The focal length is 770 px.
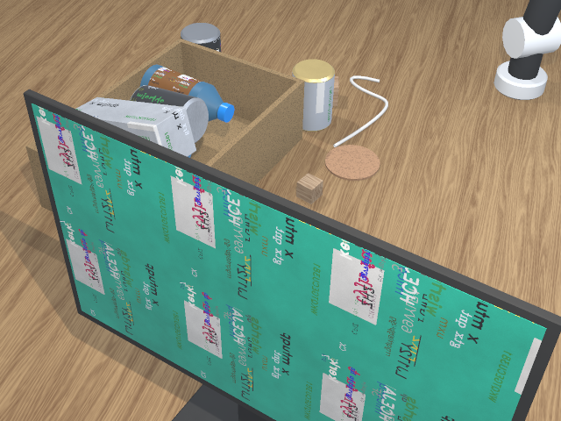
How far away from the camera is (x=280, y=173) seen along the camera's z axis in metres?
1.293

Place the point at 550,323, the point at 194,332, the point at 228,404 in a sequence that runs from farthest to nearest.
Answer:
the point at 228,404 → the point at 194,332 → the point at 550,323

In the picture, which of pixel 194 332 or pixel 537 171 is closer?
pixel 194 332

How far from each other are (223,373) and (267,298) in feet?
0.535

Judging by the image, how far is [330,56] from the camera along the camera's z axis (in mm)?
1577

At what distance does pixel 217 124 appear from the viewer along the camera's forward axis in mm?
1391

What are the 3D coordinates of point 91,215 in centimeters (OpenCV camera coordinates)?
(-19.2, 0.5, 78.1)

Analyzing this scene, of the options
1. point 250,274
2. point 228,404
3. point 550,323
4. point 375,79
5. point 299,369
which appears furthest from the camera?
point 375,79

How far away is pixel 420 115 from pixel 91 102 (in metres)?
0.598

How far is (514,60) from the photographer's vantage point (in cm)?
144.4

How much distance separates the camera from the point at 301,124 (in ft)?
4.406

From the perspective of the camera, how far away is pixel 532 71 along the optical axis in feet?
4.739

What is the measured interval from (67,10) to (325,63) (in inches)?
27.12

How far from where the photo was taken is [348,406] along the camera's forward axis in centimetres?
72.2

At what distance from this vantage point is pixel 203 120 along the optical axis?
3.950 ft

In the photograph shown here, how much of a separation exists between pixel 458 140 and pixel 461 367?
32.42 inches

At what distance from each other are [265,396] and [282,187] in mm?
523

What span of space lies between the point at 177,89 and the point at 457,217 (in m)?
0.494

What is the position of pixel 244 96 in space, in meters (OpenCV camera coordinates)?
(-0.065, -0.204, 1.370)

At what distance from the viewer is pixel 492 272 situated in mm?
1129

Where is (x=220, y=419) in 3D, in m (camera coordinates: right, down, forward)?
(-0.073, 0.252, 0.927)

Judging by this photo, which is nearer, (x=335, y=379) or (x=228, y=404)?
(x=335, y=379)
